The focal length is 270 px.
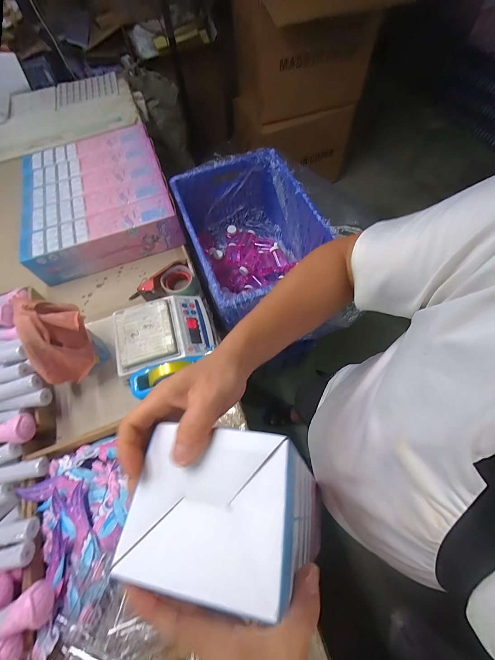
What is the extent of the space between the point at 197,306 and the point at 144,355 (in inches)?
7.31

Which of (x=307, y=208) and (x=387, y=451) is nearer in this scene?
(x=387, y=451)

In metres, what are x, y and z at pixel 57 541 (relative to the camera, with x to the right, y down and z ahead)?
(-0.338, 0.376, 0.487)

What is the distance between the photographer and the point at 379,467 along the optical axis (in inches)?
10.89

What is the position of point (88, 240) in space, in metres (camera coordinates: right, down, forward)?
(-0.418, -0.236, 0.720)

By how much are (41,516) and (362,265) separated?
0.70 meters

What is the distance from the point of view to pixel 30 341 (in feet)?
1.68

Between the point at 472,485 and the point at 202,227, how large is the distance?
1.02 m

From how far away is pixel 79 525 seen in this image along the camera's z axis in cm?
49.2

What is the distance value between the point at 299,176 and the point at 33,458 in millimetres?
1008

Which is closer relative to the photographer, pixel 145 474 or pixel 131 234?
pixel 145 474

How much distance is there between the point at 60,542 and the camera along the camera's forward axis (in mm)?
485

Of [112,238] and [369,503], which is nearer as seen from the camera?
[369,503]

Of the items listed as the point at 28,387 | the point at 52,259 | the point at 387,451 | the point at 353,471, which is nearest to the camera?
the point at 387,451

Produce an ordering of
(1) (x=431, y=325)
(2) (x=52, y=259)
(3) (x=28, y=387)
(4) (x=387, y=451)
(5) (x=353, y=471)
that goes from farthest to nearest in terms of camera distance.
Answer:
(2) (x=52, y=259) > (3) (x=28, y=387) > (5) (x=353, y=471) > (4) (x=387, y=451) > (1) (x=431, y=325)

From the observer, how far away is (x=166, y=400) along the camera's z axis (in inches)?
8.71

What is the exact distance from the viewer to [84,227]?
29.38 inches

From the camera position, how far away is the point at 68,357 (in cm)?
56.5

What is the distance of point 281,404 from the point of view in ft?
4.20

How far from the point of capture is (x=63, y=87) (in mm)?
1399

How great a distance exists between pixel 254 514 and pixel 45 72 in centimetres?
218.6

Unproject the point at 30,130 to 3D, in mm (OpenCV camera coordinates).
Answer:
(-1022, -937, 1287)

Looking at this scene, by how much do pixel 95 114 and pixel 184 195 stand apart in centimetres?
86.2
